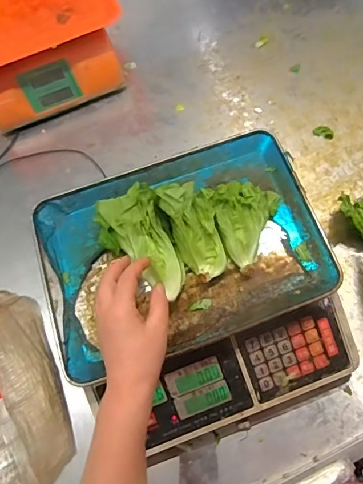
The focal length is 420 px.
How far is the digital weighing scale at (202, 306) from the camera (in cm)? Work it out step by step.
Edge pixels: (59, 350), (336, 259)
True size: about 37.4 cm
Size in the image = sqrt((336 - 59)^2 + (350 - 259)^2) = 292 px
Distance = focal length * true size / size in the image = 420 * 37.4 / 292 = 53.8 cm
